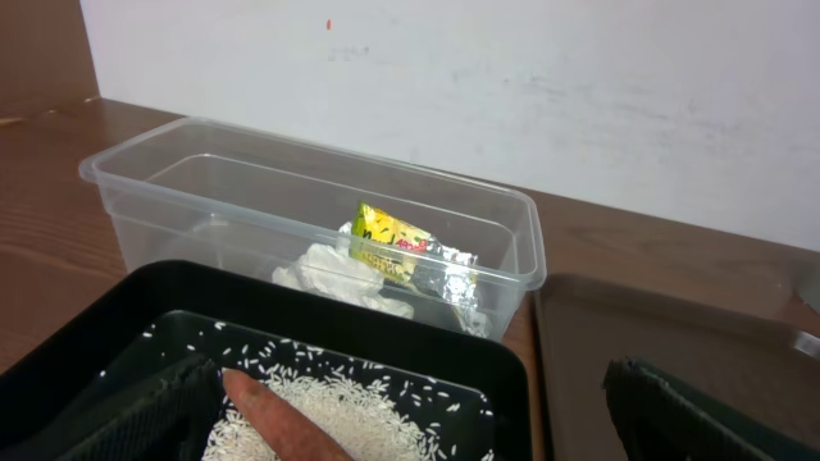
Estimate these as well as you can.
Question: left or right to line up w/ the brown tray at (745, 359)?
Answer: Right

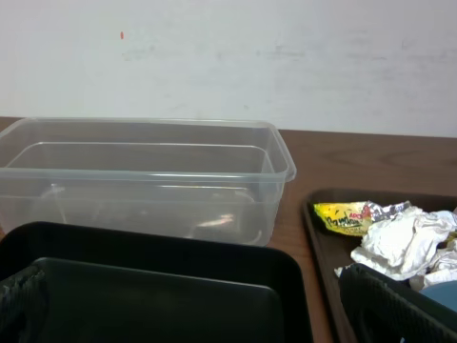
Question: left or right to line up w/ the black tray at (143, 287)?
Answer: Left

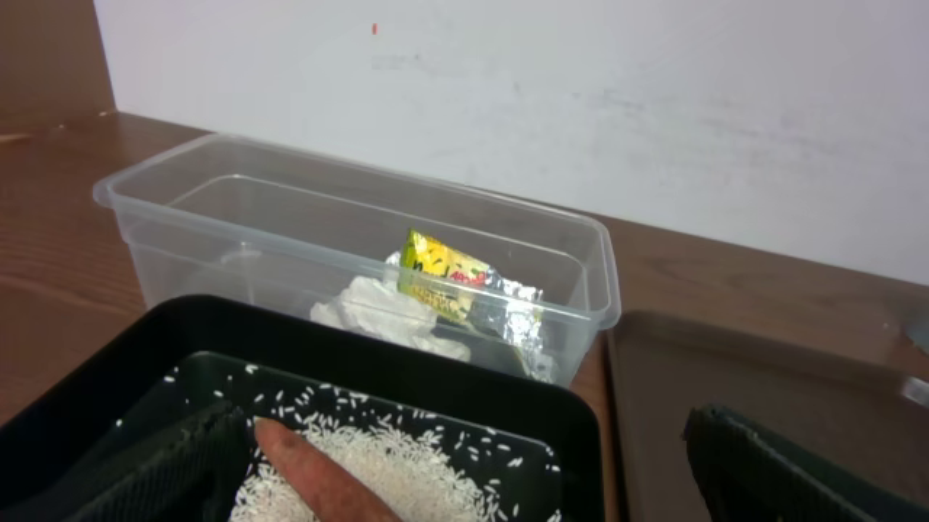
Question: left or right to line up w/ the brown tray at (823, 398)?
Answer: Right

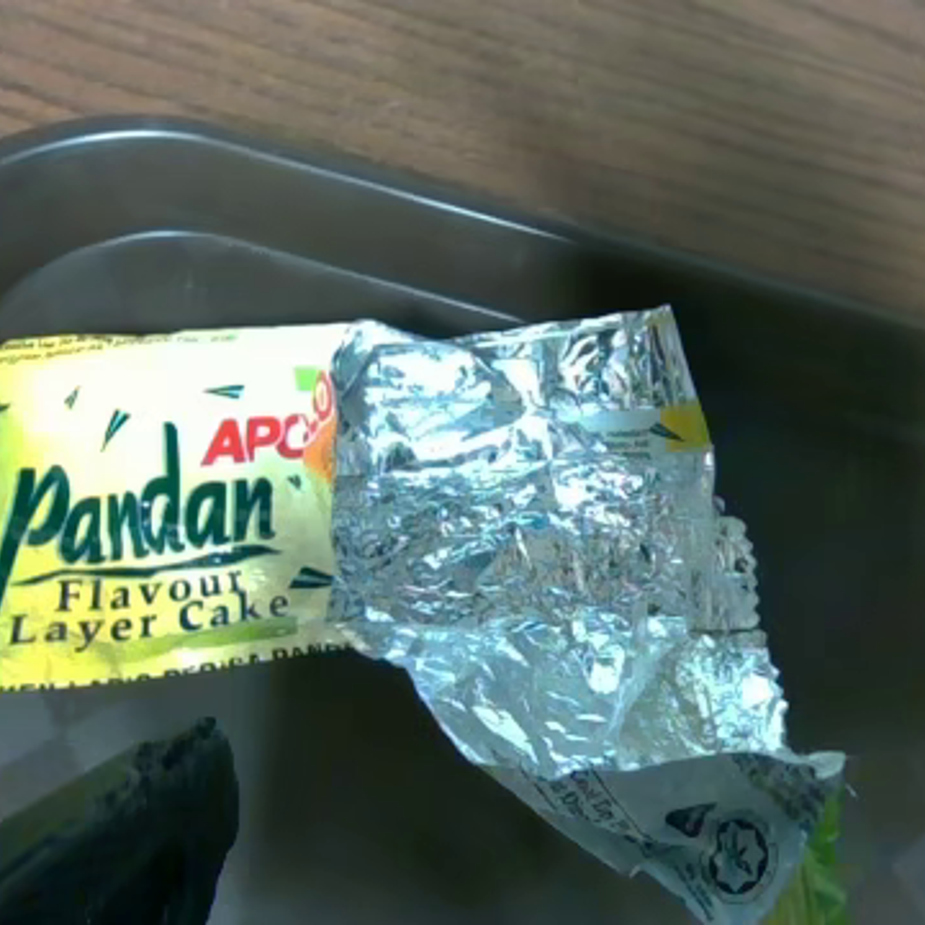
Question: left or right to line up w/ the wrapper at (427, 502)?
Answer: Left

